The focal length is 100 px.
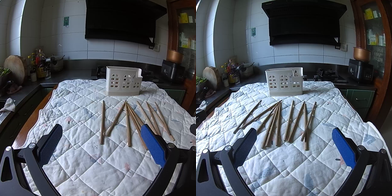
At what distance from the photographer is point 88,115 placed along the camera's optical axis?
1.222ft

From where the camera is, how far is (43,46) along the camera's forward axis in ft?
3.434

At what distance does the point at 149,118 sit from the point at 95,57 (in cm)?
105.1

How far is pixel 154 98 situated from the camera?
494 mm

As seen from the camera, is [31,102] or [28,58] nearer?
[31,102]

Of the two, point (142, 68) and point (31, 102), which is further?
point (142, 68)

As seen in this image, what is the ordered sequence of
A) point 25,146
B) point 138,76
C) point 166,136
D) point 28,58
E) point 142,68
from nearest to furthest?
point 25,146 < point 166,136 < point 138,76 < point 28,58 < point 142,68

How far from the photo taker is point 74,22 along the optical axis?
3.062 ft

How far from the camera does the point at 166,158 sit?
5.1cm

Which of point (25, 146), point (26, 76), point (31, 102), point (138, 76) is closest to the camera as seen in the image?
point (25, 146)

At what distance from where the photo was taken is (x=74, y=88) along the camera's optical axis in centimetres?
58.5

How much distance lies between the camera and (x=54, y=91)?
0.518 m

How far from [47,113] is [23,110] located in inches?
13.21

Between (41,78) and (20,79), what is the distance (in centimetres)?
24.7

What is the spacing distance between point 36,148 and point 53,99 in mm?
453

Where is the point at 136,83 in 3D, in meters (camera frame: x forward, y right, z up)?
(0.495, 0.206, 0.077)

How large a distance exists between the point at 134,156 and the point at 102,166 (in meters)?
0.090

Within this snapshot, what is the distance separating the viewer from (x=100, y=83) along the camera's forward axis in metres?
0.671

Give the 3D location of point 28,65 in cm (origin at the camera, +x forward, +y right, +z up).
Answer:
(79.1, -72.7, 33.2)

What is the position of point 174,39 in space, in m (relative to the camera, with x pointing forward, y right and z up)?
(0.898, 1.118, 0.857)

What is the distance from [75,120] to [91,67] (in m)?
0.989

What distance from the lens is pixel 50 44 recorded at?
1.048 metres
